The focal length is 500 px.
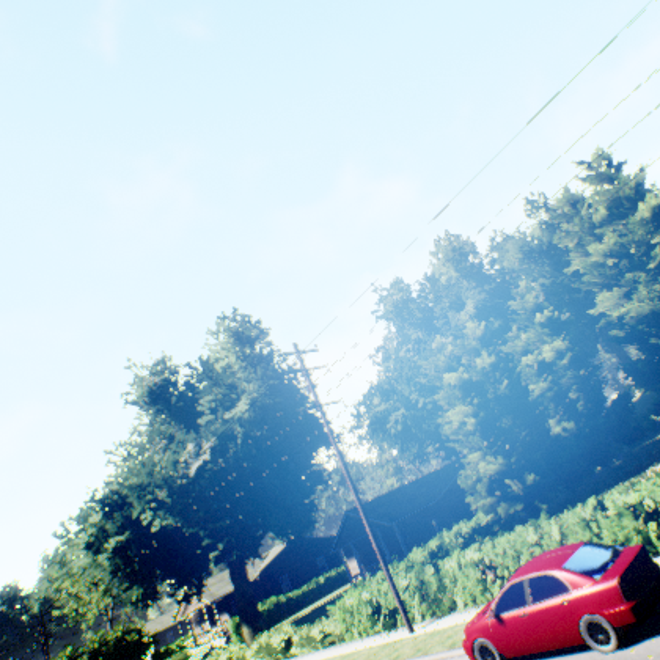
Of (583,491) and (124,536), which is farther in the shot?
(124,536)

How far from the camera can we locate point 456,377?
30633mm

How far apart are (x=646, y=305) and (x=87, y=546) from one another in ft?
154

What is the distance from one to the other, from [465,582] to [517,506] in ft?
37.9

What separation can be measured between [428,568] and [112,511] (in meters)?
28.4

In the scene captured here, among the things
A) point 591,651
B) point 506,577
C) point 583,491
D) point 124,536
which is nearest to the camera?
point 591,651

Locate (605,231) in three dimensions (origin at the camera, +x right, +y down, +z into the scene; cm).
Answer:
(2456, -869, 4149)

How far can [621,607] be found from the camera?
29.0 feet

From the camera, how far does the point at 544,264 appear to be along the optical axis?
233 ft

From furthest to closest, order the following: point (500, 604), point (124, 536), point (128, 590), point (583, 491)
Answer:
point (128, 590) > point (124, 536) > point (583, 491) > point (500, 604)

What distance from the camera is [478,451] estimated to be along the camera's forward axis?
1147 inches

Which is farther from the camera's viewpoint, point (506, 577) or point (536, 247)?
point (536, 247)

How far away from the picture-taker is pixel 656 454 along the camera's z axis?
3035 centimetres

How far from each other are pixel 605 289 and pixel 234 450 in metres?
34.5

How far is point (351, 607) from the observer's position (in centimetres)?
2271

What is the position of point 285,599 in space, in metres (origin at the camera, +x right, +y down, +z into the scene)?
(-4.05, 26.63, 52.17)

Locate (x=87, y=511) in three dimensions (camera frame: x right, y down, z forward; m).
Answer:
(-18.25, 13.87, 42.31)

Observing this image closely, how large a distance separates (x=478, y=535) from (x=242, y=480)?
1560cm

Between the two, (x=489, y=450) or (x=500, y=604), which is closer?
(x=500, y=604)

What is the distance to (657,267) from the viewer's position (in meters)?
39.8

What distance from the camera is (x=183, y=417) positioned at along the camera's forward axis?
3996 cm

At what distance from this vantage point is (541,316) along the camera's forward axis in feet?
135

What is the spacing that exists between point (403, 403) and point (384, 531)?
42.3 ft
